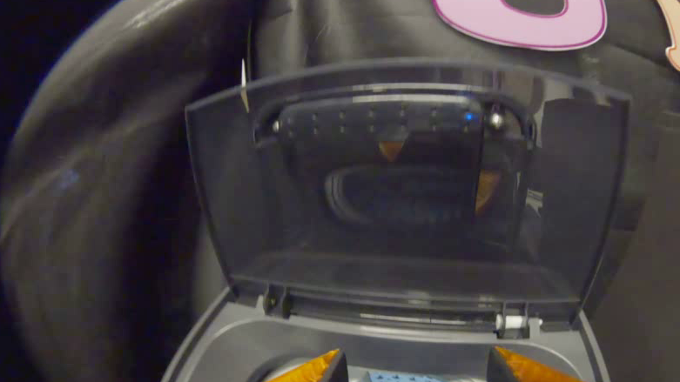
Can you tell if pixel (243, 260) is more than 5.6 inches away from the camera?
yes
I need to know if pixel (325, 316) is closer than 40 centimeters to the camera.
yes
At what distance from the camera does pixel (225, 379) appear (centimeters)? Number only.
19.0
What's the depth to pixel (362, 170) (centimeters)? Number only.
18.6
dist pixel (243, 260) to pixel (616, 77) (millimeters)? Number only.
548
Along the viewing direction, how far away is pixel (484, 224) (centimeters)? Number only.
16.8
